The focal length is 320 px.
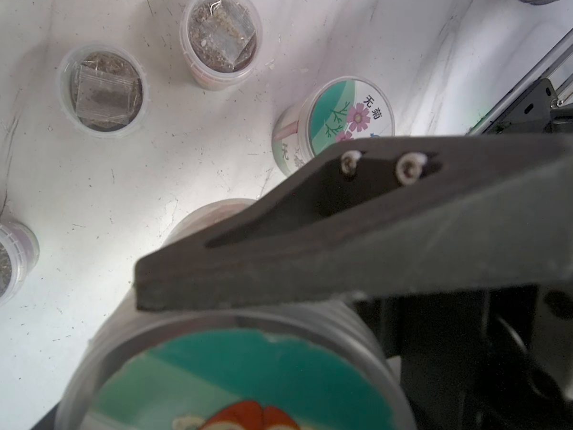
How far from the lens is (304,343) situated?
0.200ft

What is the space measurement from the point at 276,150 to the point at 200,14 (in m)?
0.135

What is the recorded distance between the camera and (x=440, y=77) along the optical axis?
1.376ft

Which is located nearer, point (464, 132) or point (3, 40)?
point (3, 40)

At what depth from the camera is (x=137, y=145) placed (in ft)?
0.981

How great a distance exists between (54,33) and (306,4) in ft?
0.816

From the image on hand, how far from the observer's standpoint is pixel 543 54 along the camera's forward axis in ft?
1.553

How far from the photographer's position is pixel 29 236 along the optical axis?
0.844 feet

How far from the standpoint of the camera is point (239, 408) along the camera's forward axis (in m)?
0.066

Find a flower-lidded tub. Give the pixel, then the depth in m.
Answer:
[346, 114], 0.280 m

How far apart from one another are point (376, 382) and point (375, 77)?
0.376 metres

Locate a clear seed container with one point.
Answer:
(237, 387)

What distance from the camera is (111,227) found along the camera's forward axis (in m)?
0.296

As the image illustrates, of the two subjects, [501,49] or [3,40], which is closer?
[3,40]

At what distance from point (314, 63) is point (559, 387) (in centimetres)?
33.9

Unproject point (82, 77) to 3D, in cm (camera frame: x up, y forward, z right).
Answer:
(9.9, 22.7, -15.7)

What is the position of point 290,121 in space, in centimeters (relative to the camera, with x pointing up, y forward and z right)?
(8.1, 30.5, 0.1)

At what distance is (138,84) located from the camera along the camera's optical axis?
24.3cm

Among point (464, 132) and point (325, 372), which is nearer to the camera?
point (325, 372)
